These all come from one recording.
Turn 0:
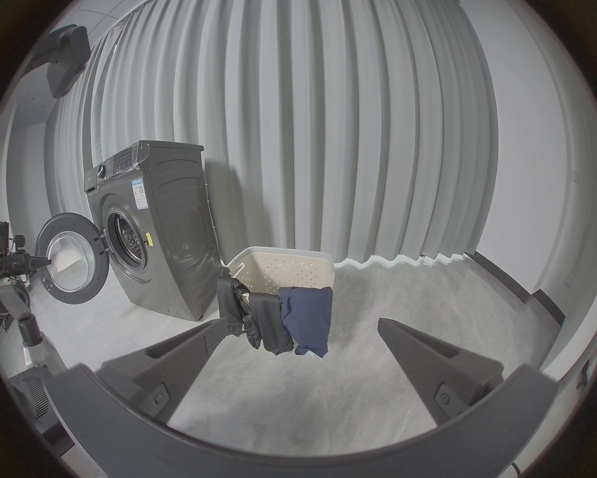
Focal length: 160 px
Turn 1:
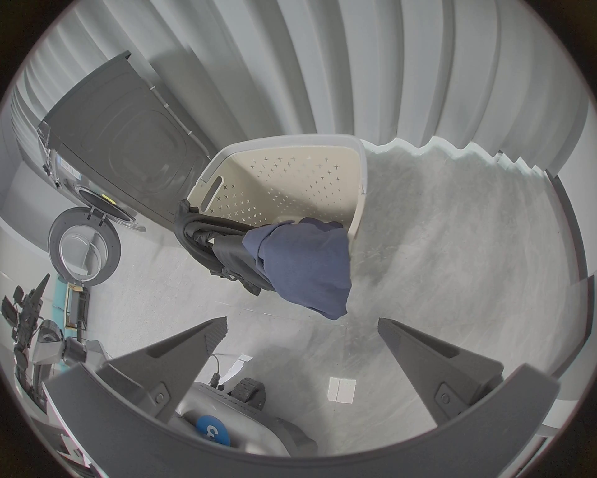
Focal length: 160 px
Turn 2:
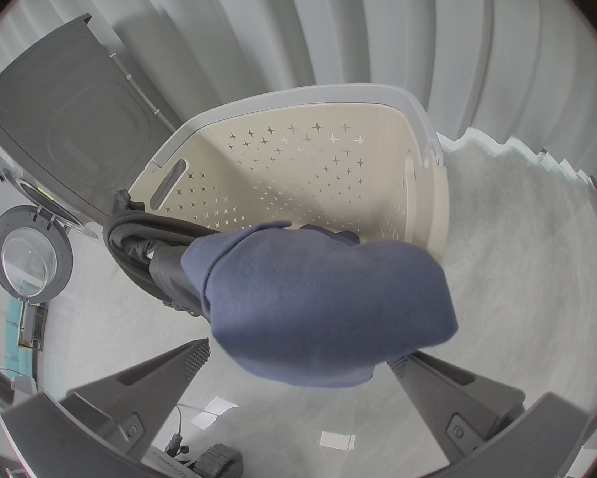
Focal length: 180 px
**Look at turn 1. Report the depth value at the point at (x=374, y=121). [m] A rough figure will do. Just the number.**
0.57

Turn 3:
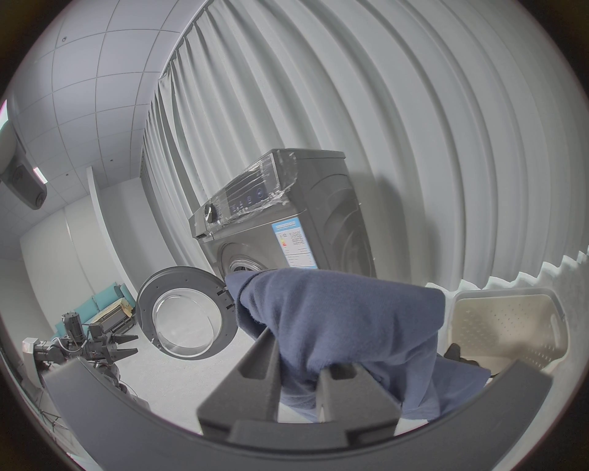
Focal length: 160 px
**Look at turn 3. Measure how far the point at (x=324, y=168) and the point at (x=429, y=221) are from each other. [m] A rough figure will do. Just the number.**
0.65

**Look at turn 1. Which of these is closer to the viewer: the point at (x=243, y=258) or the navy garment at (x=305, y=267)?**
navy garment at (x=305, y=267)

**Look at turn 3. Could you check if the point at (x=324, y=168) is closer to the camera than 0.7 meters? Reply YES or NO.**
YES

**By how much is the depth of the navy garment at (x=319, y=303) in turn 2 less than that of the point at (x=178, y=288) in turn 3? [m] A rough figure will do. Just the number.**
0.47

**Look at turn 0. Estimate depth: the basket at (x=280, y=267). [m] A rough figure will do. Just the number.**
0.72

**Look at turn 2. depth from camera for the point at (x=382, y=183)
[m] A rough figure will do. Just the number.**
0.28

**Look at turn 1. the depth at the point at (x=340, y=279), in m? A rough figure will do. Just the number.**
0.19

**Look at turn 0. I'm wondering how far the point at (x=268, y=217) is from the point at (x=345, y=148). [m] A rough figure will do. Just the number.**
0.66

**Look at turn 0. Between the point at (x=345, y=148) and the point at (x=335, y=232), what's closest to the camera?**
point at (x=345, y=148)

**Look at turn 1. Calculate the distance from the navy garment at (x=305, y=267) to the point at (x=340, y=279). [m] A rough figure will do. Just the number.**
0.05

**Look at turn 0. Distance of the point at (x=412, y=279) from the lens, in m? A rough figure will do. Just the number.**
0.98

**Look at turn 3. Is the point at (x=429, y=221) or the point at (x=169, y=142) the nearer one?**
point at (x=429, y=221)

